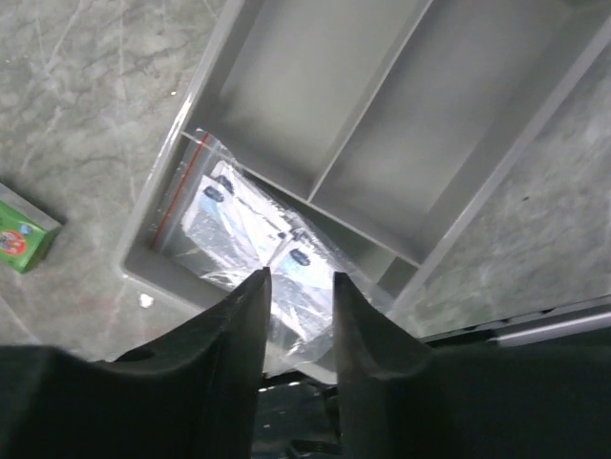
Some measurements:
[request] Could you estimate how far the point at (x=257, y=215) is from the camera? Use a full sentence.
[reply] Seen from the camera, the point at (x=257, y=215) lies at a depth of 20.0 centimetres.
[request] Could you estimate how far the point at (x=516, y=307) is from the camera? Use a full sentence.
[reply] Seen from the camera, the point at (x=516, y=307) lies at a depth of 25.2 centimetres.
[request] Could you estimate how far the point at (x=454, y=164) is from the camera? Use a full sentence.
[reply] Seen from the camera, the point at (x=454, y=164) lies at a depth of 22.2 centimetres.
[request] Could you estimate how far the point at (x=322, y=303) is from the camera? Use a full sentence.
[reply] Seen from the camera, the point at (x=322, y=303) lies at a depth of 20.7 centimetres.
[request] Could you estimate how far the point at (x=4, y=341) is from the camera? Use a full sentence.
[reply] Seen from the camera, the point at (x=4, y=341) lies at a depth of 28.1 centimetres.
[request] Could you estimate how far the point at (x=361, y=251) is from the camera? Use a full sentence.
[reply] Seen from the camera, the point at (x=361, y=251) lies at a depth of 23.9 centimetres.
